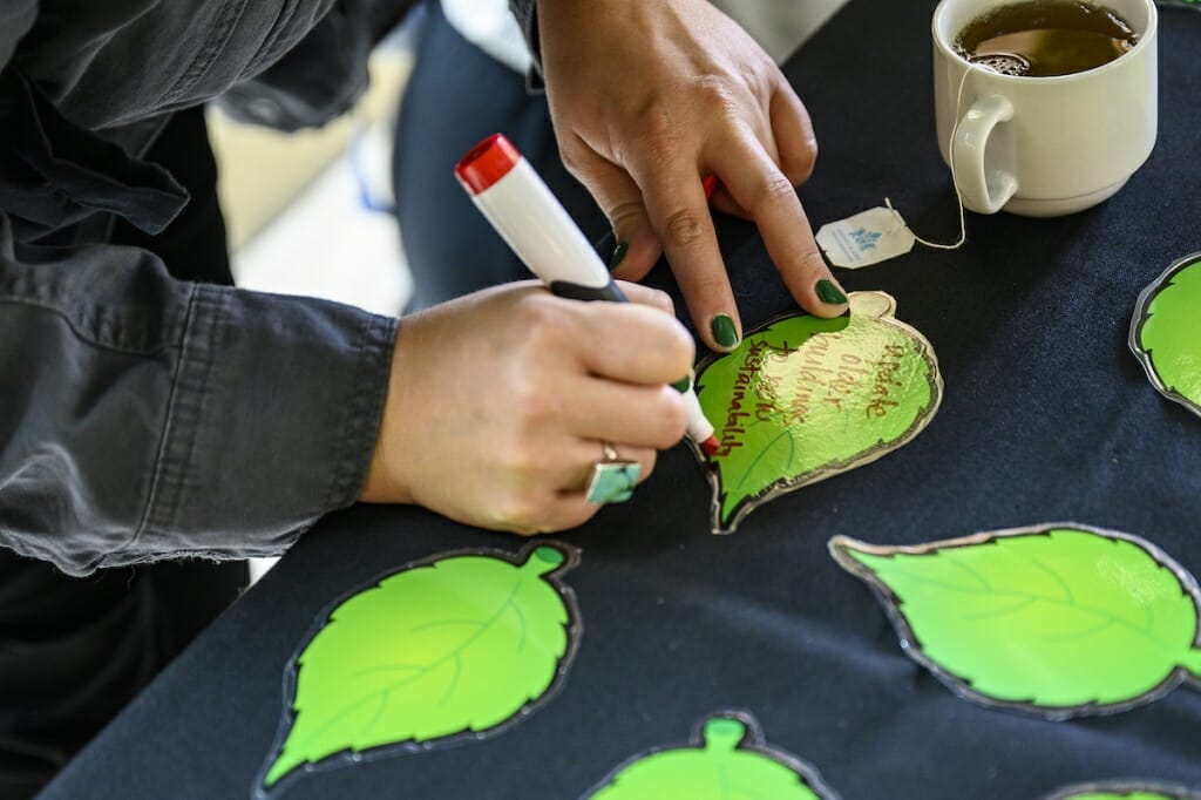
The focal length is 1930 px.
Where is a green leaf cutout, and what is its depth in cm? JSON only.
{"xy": [431, 657], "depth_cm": 56.8}
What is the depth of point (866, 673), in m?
0.542
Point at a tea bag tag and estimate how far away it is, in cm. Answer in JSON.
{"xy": [866, 238], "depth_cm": 67.9}
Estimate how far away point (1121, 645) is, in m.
0.537
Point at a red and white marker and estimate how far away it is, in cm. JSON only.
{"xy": [548, 239], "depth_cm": 58.1}
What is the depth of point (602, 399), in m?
0.591
